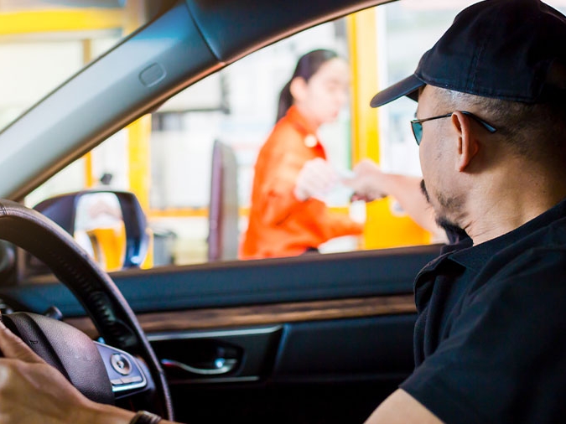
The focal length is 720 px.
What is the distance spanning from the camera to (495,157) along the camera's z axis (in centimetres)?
112

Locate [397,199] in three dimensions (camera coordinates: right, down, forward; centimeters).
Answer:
(46, -5, 285)

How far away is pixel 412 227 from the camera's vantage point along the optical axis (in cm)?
387

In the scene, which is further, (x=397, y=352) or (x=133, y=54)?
(x=397, y=352)

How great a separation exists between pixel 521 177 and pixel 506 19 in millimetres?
239

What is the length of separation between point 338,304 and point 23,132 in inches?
37.7

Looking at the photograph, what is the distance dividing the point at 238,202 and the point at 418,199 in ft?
5.74

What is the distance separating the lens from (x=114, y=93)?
1606 millimetres

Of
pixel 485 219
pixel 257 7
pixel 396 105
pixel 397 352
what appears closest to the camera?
pixel 485 219

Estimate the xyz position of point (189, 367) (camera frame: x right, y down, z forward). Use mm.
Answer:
(-269, 445, 2050)

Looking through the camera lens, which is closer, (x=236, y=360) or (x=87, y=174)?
(x=236, y=360)

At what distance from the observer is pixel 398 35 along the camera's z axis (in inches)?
155

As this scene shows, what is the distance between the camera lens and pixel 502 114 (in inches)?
43.1

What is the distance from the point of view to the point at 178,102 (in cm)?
451

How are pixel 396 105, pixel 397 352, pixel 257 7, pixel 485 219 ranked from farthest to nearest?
pixel 396 105
pixel 397 352
pixel 257 7
pixel 485 219

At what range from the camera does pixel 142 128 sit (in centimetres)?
451

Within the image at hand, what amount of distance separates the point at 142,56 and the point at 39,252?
0.55 m

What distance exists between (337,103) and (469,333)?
3.31 m

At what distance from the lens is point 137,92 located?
161 cm

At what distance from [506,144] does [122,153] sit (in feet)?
12.1

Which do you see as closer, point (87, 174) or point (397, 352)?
point (397, 352)

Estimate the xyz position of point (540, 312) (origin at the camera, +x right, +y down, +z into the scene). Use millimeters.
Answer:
(301, 117, 839)

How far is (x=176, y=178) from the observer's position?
4681mm
